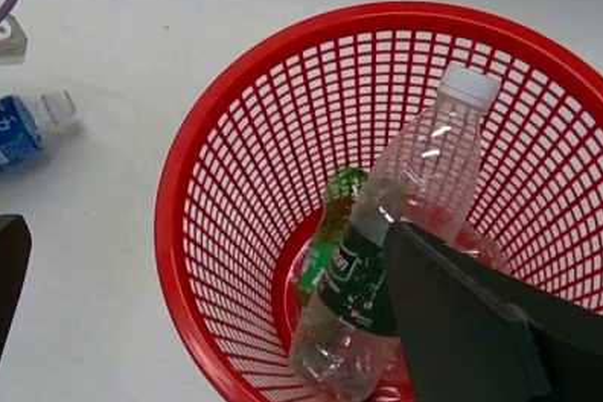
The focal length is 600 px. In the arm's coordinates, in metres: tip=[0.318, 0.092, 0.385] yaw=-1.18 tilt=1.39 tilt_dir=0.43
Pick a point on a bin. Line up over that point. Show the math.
Bin: pixel (247, 69)
Where the gripper would land: (295, 387)
Gap right in the picture ≈ -0.012 m
Gap up in the picture ≈ 0.164 m
Picture right, in the arm's axes = (cos(yaw), sin(yaw)) = (cos(-1.18), sin(-1.18)) = (0.381, -0.925)
Picture up, in the arm's axes = (-sin(yaw), cos(yaw)) = (0.925, 0.381)
Move = gap right * picture right + gap up * picture up = -0.012 * (0.381, -0.925) + 0.164 * (0.925, 0.381) = (0.147, 0.074) m
New position = tip + move = (0.318, 0.092) + (0.147, 0.074) = (0.465, 0.166) m
Distance to move = sqrt(0.147^2 + 0.074^2) = 0.165 m
Lined up before the move (within 0.02 m)? 0.165 >= 0.02, so no
